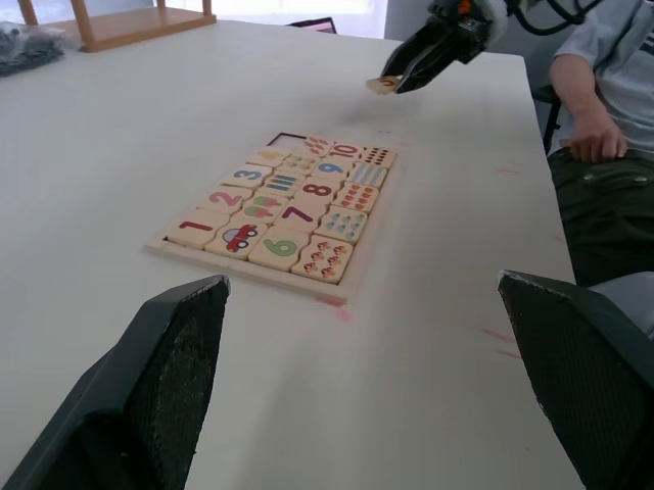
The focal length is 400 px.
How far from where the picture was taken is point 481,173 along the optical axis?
13.70 inches

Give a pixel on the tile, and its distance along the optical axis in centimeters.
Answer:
(385,84), 41.6 centimeters

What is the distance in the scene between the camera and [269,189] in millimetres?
300

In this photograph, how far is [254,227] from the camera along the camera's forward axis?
0.26 m

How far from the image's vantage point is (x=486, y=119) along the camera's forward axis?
0.45 m

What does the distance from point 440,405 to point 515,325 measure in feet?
0.29

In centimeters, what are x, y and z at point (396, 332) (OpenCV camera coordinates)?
(3.5, 4.5, 20.2)

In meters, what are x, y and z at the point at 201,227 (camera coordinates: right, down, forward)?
(-0.081, -0.010, 0.257)

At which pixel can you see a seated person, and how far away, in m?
(613, 113), 0.933 m

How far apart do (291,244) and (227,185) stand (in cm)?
8.9

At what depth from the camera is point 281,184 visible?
308mm

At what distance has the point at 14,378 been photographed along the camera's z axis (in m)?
0.17

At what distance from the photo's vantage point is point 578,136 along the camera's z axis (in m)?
0.87

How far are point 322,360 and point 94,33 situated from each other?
0.70 meters

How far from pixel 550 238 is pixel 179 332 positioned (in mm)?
273

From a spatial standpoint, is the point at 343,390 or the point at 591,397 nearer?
the point at 591,397

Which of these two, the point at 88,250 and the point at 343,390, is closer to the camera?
the point at 343,390

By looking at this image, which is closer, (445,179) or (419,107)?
(445,179)

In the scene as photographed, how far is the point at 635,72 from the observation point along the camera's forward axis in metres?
0.90
